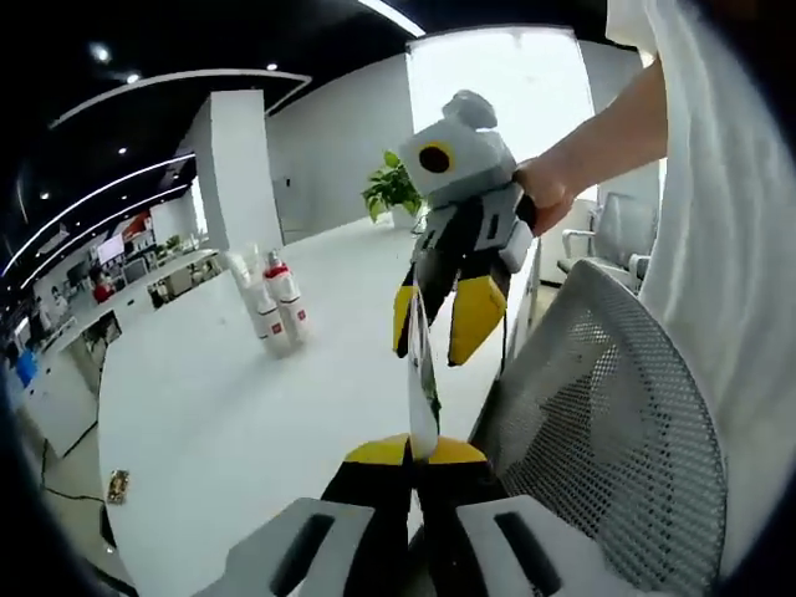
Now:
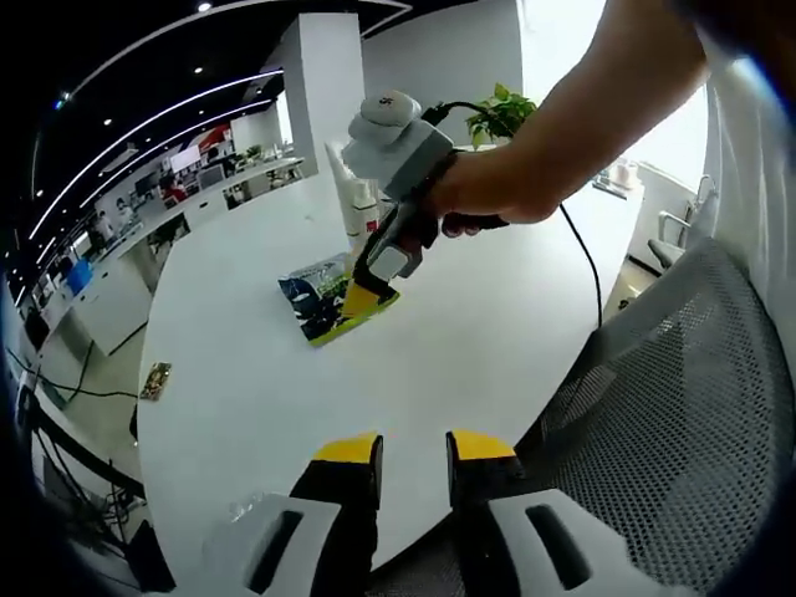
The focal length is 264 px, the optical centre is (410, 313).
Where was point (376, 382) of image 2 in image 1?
[303, 471]
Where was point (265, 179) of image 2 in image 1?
[186, 273]
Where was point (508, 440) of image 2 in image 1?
hidden
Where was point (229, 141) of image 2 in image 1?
[150, 230]
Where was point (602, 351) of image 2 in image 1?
[507, 399]
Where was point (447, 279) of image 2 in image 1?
[351, 366]
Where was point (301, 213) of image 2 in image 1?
[218, 315]
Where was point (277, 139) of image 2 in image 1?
[194, 229]
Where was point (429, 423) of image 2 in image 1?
hidden
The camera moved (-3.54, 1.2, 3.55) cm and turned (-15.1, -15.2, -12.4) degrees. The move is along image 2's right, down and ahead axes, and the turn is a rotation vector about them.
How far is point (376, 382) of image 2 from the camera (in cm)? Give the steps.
In image 1: (303, 471)
Lens distortion: too large to triangulate
Estimated depth ≈ 22.6 cm
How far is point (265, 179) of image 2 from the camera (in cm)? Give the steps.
In image 1: (186, 273)
Lens distortion: too large to triangulate
Estimated depth ≈ 351.3 cm
